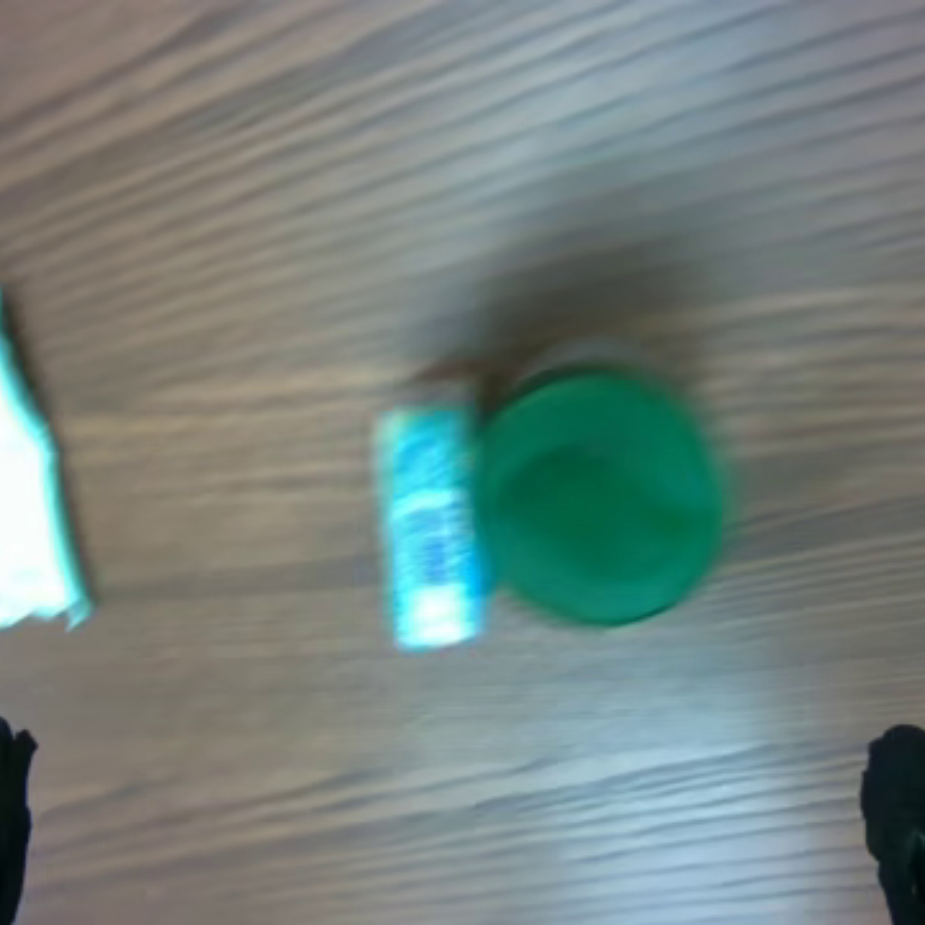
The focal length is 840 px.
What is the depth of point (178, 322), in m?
0.298
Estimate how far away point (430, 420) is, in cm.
24.0
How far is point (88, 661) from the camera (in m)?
0.344
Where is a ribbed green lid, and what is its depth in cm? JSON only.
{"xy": [597, 476], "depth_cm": 20.4}
